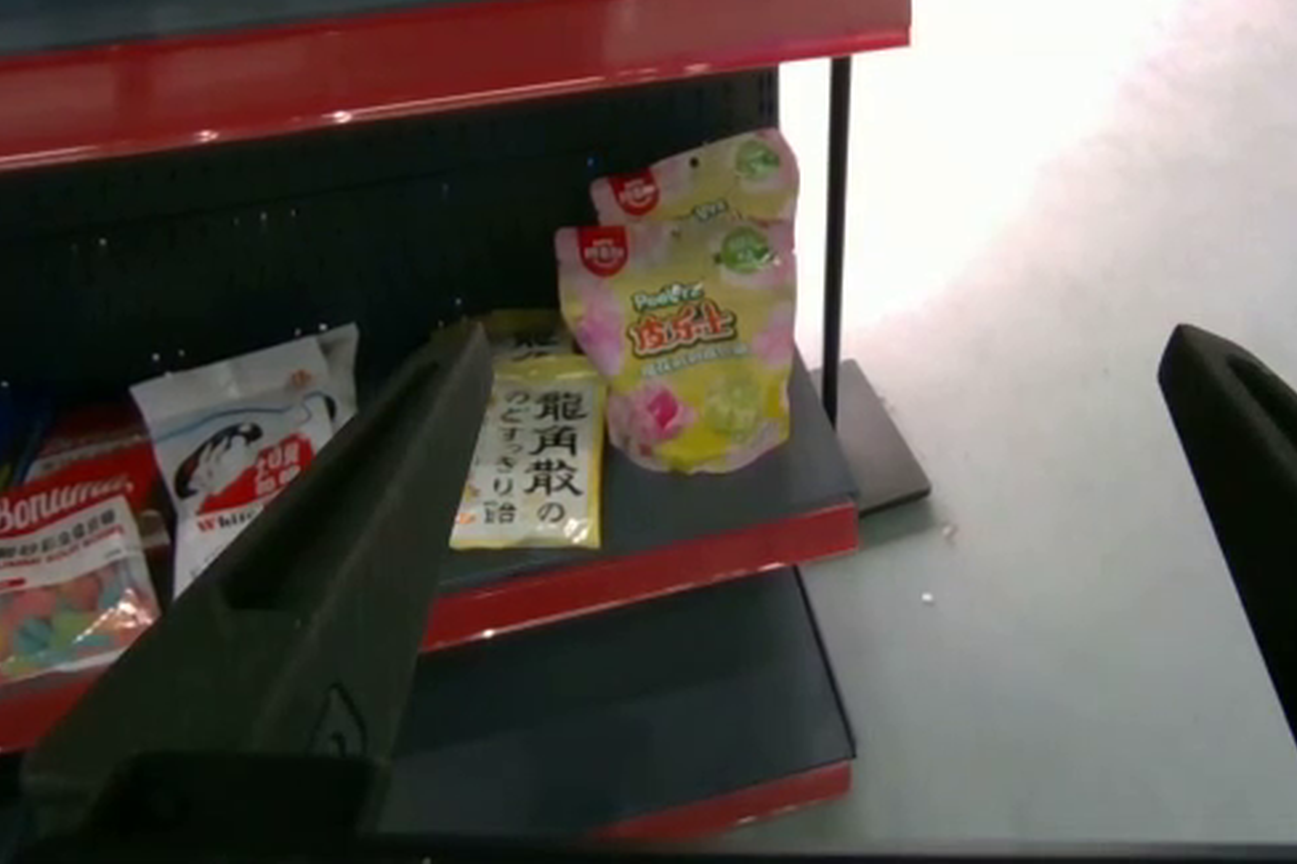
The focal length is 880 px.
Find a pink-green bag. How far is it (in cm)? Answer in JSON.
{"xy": [676, 307], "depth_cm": 64.3}
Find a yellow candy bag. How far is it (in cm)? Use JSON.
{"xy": [540, 453], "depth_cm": 71.5}
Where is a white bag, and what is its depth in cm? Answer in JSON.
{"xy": [240, 453], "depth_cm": 69.0}
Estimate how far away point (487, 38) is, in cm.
35.9
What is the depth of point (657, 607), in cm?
109.8
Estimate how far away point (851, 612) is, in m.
1.214
